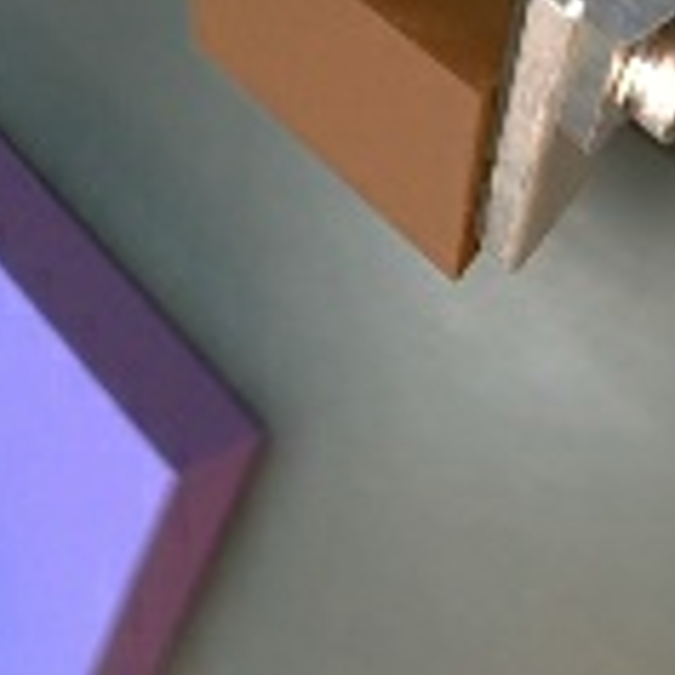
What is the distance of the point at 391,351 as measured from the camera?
268 millimetres

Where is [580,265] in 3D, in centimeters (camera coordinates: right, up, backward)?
(6.5, 1.5, -24.3)

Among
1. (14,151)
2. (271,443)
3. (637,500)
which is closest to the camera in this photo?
(637,500)

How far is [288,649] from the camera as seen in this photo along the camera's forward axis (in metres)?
0.29

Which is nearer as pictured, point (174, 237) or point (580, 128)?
point (580, 128)

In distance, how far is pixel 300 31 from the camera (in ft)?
0.47

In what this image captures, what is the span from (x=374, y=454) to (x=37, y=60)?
163mm

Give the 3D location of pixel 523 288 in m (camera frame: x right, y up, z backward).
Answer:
(0.051, 0.010, -0.250)

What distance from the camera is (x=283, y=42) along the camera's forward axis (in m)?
0.15

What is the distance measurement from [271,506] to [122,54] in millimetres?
125

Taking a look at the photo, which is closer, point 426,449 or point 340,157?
point 340,157

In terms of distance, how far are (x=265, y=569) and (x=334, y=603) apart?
0.080 feet

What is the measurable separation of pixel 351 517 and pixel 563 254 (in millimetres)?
88

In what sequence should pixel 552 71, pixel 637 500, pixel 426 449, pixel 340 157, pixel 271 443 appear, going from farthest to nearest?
1. pixel 271 443
2. pixel 426 449
3. pixel 637 500
4. pixel 340 157
5. pixel 552 71

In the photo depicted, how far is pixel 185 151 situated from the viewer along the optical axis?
293 mm

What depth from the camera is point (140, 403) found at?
25.2 cm

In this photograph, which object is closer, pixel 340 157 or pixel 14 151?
pixel 340 157

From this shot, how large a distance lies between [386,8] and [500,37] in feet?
0.06

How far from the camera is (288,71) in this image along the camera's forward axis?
0.15 meters

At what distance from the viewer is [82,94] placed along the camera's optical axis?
30.8cm

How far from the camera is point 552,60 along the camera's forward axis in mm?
112

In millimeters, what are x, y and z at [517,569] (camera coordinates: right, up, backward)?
(50, -48, -257)
